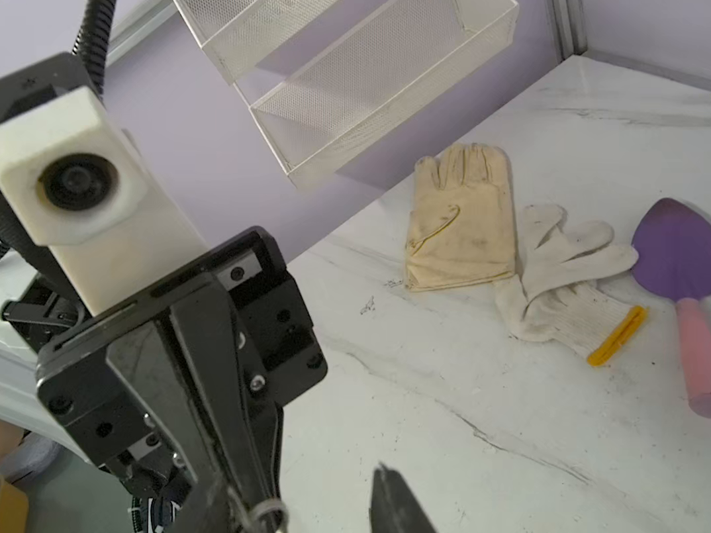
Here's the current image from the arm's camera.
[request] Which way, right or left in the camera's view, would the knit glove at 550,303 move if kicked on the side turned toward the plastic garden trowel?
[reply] left
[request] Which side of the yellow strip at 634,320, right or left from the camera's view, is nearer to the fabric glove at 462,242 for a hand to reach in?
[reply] left
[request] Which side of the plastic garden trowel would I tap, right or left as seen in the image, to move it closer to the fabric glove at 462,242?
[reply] right
